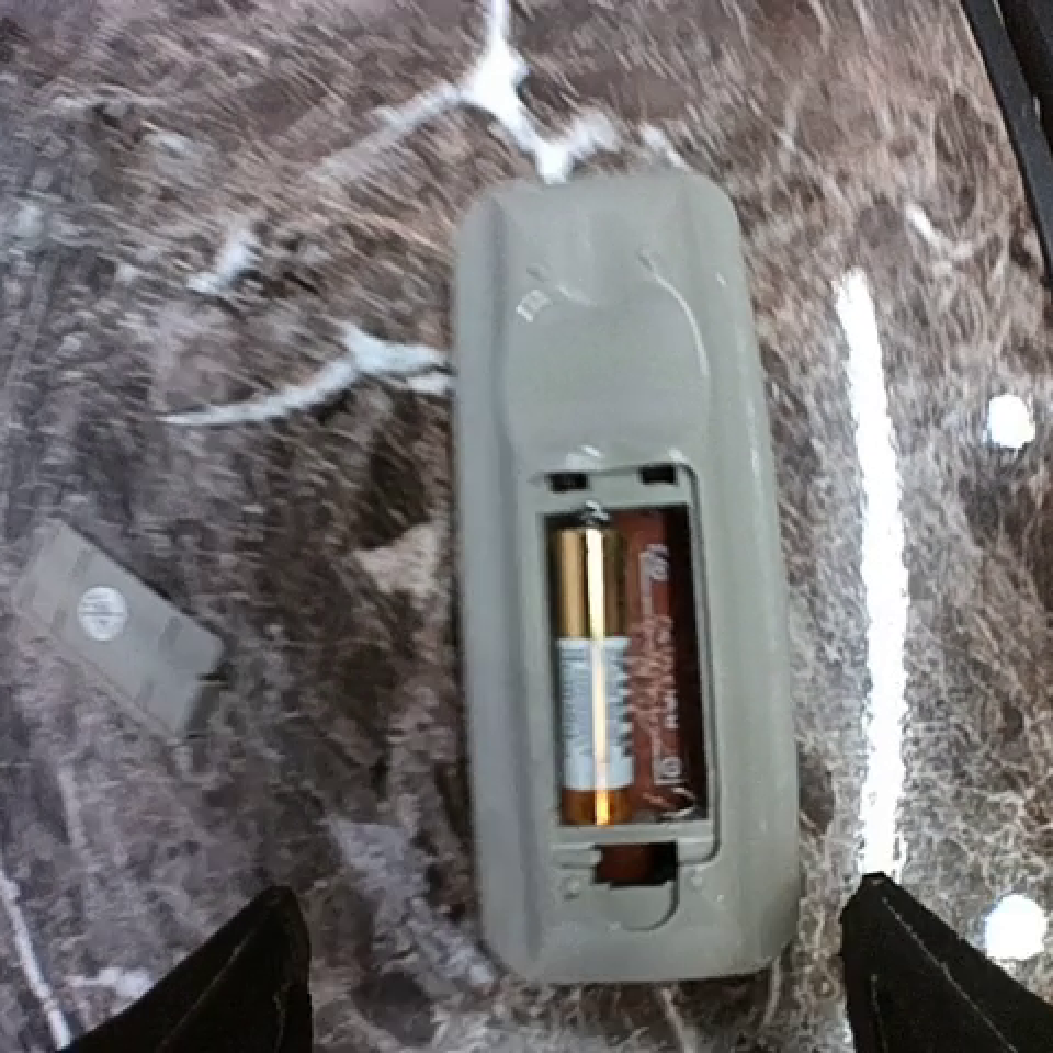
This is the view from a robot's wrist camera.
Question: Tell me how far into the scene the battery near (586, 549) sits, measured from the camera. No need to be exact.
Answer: 11 centimetres.

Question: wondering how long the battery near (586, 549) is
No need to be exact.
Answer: 4 centimetres.

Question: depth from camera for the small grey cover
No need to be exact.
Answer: 13 centimetres.

